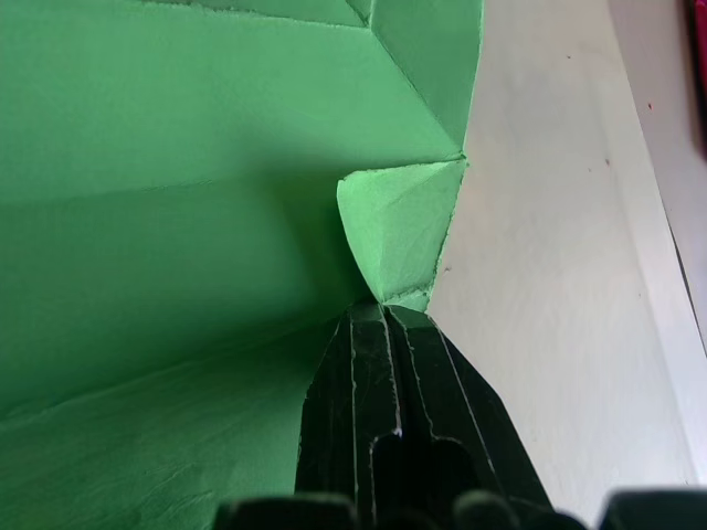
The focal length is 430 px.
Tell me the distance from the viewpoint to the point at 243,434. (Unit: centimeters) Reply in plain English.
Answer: The depth of the point at 243,434 is 8.5 centimeters.
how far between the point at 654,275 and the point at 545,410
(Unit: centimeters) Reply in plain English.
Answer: The distance of the point at 654,275 from the point at 545,410 is about 10.8 centimeters.
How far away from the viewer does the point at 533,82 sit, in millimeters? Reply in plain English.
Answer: Measured from the camera, the point at 533,82 is 171 millimeters away.
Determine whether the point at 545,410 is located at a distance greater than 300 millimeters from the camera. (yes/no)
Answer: no
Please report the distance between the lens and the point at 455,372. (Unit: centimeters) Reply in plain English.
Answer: The camera is separated from the point at 455,372 by 6.9 centimeters.
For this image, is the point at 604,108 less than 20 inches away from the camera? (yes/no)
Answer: yes
